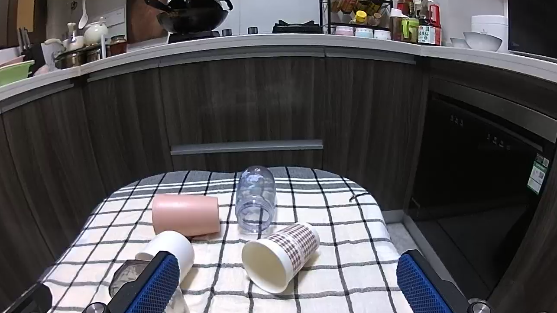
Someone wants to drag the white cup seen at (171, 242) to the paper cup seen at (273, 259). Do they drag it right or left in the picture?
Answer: right
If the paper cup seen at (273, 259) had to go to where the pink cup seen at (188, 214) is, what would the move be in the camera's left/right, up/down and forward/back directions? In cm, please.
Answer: left 13.4; up 3.9; forward 8.3
